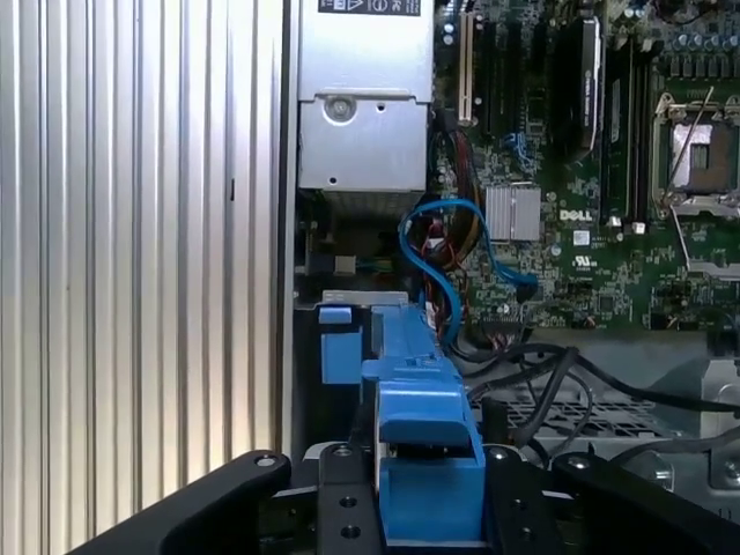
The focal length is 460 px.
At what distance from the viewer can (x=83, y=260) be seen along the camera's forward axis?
15.15 inches

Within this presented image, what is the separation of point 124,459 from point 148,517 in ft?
1.18

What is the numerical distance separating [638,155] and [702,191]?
0.07 meters

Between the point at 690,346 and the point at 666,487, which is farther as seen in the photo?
the point at 690,346

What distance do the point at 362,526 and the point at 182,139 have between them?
1.238 feet

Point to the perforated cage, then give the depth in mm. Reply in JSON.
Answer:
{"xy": [601, 411], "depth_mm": 356}

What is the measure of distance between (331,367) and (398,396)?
0.13 metres

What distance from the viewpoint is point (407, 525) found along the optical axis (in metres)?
0.10

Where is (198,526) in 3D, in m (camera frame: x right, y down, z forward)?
(-0.033, 0.047, 0.088)

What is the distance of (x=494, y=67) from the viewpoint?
363 millimetres

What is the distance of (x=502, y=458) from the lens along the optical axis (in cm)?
11.4

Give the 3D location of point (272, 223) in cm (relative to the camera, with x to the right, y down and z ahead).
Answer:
(-8.2, -5.1, 38.9)

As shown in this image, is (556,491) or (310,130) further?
(310,130)

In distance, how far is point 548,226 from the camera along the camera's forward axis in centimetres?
36.9

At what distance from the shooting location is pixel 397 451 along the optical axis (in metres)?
0.11

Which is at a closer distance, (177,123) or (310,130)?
(310,130)

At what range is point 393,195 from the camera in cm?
23.8

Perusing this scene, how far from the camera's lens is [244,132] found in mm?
387
